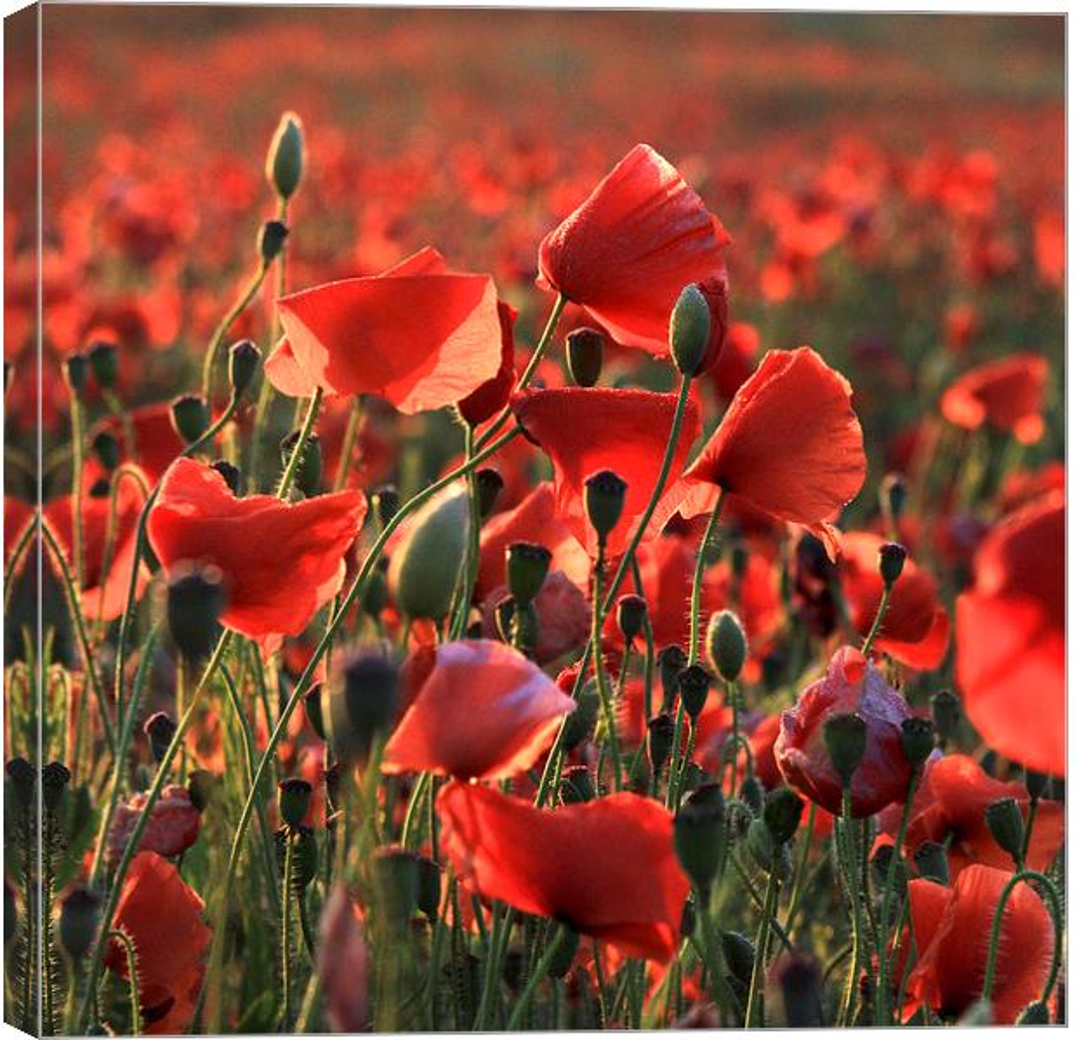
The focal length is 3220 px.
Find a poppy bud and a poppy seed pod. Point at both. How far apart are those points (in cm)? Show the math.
Poppy bud: pixel (362, 704), depth: about 59.5 cm
Poppy seed pod: pixel (700, 834), depth: about 64.4 cm
Difference in the image plane: about 7.1 cm
Depth difference = 64.4 - 59.5 = 4.9 cm
Total distance = sqrt(difference in the image plane^2 + depth difference^2) = sqrt(7.1^2 + 4.9^2) = 8.6 cm
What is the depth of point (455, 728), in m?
0.656
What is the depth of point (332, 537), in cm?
70.9
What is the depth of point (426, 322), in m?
0.725
